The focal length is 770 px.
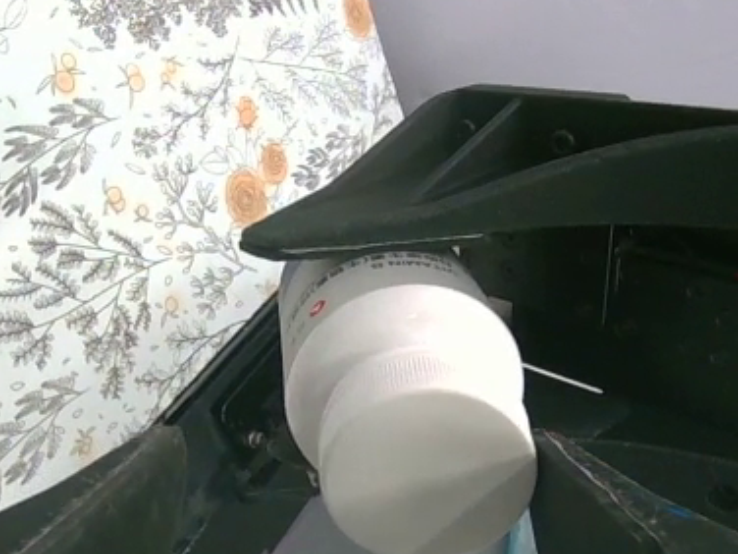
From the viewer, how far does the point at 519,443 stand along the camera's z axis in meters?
0.13

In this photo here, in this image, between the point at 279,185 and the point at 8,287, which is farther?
the point at 279,185

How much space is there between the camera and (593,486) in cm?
10.7

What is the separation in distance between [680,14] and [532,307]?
46.5 centimetres

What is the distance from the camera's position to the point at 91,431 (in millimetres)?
388

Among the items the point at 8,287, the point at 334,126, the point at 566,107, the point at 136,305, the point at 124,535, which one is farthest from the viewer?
the point at 334,126

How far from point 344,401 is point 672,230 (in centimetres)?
10.4

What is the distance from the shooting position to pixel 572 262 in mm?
208

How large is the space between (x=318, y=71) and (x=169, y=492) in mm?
488

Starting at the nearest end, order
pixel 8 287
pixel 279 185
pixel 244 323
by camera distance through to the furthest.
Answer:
1. pixel 8 287
2. pixel 244 323
3. pixel 279 185

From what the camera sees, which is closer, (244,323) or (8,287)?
(8,287)

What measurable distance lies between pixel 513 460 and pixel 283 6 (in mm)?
479

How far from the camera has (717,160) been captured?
0.519 ft

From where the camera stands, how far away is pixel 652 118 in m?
0.18

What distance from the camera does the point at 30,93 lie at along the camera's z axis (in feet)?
1.23

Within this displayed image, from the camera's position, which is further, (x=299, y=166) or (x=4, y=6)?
(x=299, y=166)

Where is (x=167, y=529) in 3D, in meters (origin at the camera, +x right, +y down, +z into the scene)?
(-0.035, 0.044, 0.131)

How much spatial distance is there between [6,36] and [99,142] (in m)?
0.07

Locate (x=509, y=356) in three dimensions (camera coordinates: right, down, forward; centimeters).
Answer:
(2.8, 1.6, 15.4)

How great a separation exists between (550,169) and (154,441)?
0.10m

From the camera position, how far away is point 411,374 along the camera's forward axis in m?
0.13

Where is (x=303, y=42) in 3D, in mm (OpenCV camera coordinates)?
(-47, -166, 567)

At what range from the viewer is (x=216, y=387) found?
469 millimetres
